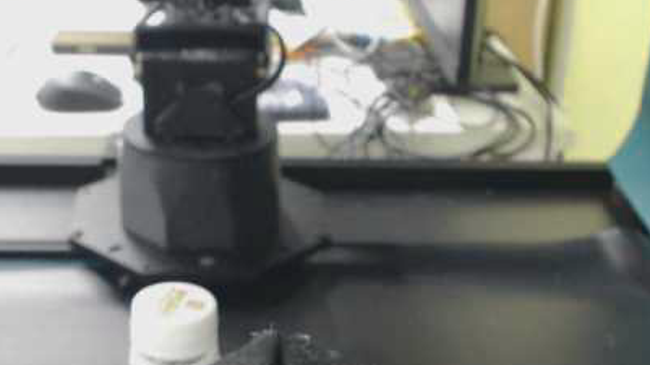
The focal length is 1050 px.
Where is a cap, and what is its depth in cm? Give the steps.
Position in the image: (174, 333)
Edge pixels: (129, 343), (218, 339)
Size in pixels = sqrt((218 - 129)^2 + (343 - 339)^2) = 89 px
Real size: about 3.3 cm
Distance = focal length * real size / size in pixels = 1050 * 3.3 / 89 = 38.9 cm
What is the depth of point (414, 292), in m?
0.74
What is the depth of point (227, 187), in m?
0.68
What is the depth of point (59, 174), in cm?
86.3
